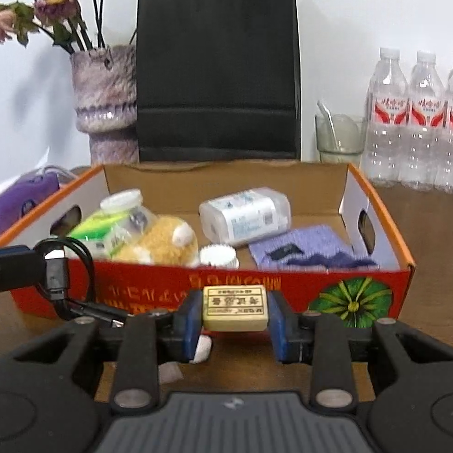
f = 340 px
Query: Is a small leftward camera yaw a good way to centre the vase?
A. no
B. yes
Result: B
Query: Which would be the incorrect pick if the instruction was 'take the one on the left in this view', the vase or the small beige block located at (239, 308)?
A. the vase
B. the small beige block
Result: B
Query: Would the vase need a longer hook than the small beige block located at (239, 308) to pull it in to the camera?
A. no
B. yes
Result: B
